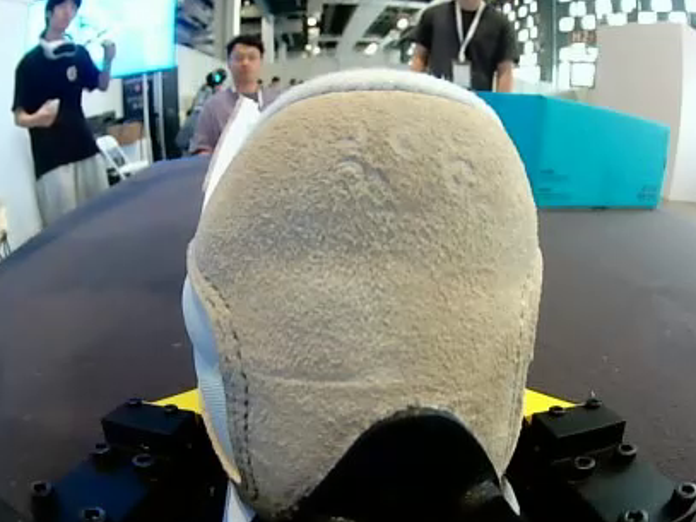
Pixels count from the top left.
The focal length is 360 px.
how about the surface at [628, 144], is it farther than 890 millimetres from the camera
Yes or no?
no
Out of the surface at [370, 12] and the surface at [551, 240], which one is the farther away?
the surface at [370, 12]
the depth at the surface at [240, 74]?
1577 millimetres
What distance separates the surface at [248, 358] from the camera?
54 millimetres
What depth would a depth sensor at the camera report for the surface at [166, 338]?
181 millimetres
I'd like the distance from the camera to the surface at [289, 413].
53 millimetres
